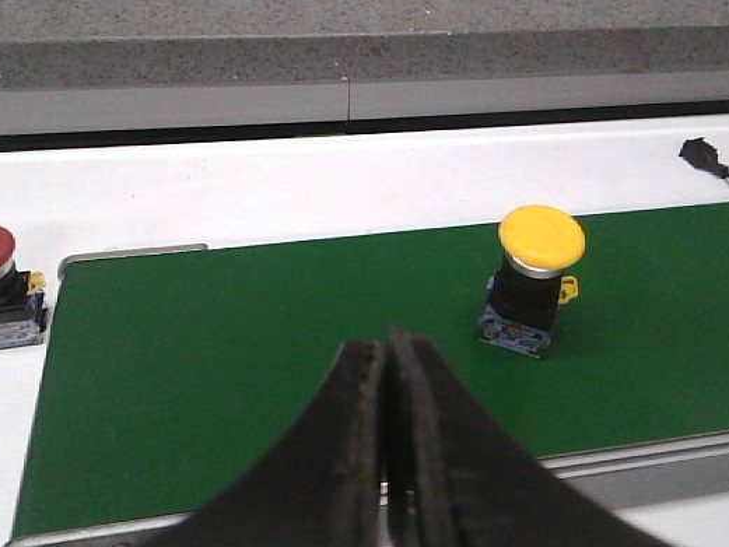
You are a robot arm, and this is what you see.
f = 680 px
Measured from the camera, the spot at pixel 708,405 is 13.1 inches away.
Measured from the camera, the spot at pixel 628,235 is 16.2 inches away.
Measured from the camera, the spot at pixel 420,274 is 15.2 inches away.
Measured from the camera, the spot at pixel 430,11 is 20.8 inches away.
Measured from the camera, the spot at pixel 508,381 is 13.4 inches away.
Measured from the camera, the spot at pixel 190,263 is 15.2 inches away.
